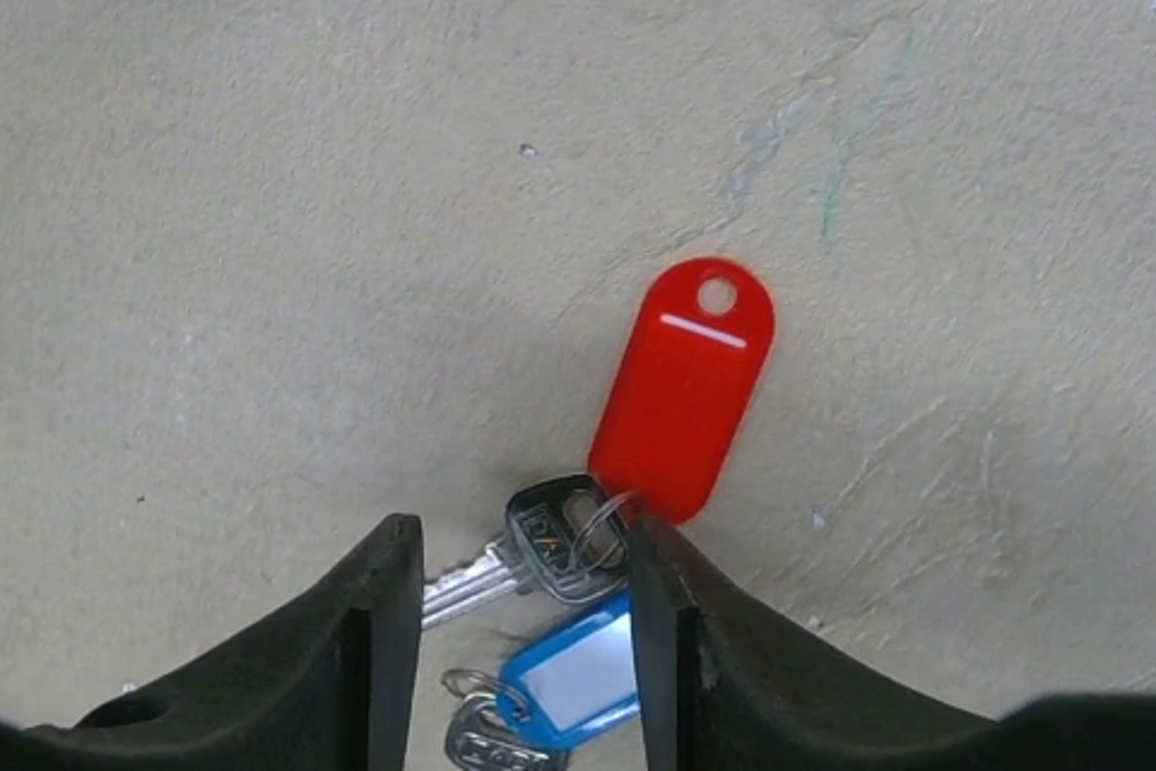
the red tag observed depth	0.156 metres
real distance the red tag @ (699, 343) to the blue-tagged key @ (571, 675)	0.067 metres
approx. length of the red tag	0.042 metres
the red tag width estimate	0.022 metres
